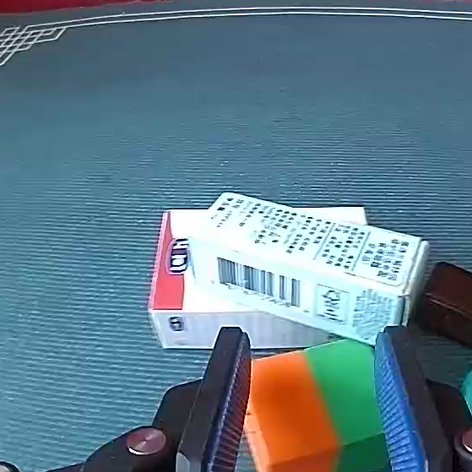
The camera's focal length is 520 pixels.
Question: Distance of the orange-green block from the lens, in mm?
Answer: 122 millimetres

Question: Looking at the picture, what's the actual width of the white box @ [346, 279], in mm?
Answer: 31 millimetres

Question: What is the depth value of the white box @ [346, 279], in mm?
Answer: 134 millimetres

